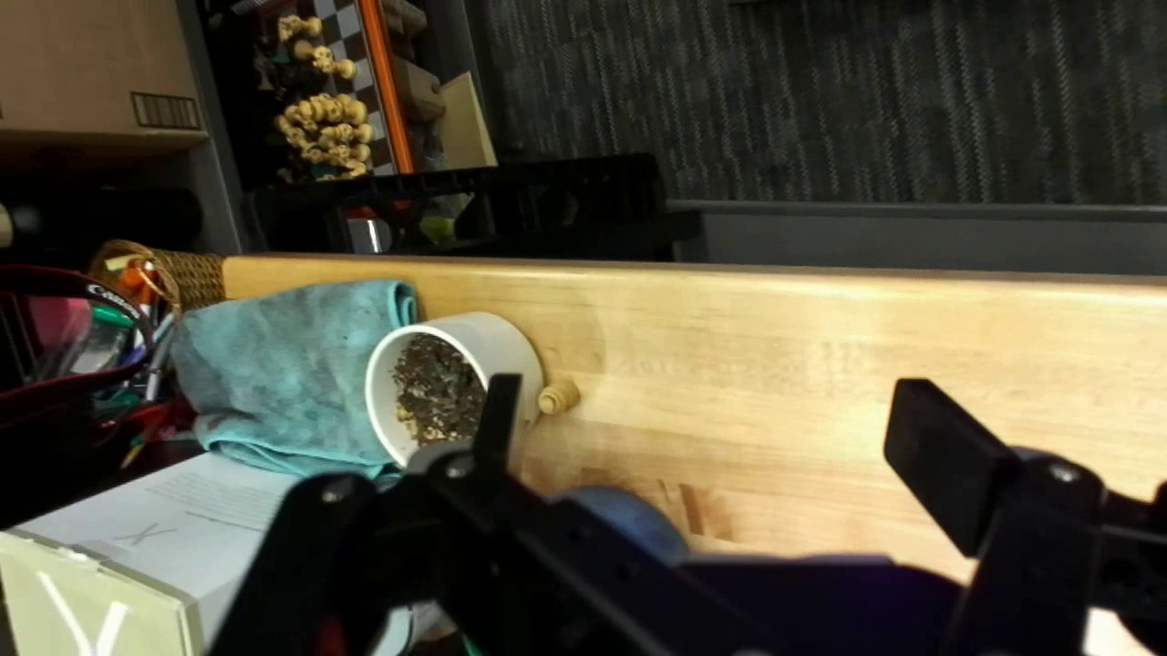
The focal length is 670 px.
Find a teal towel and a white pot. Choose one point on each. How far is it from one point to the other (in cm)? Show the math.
Teal towel: pixel (273, 352), depth ≈ 43.4 cm
White pot: pixel (480, 333), depth ≈ 34.0 cm
Difference in the image plane ≈ 14.9 cm
Depth difference = 43.4 - 34.0 = 9.4 cm
Total distance = sqrt(difference in the image plane^2 + depth difference^2) = sqrt(14.9^2 + 9.4^2) = 17.6 cm
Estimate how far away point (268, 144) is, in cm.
116.3
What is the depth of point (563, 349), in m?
0.36
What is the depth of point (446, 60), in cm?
137.8
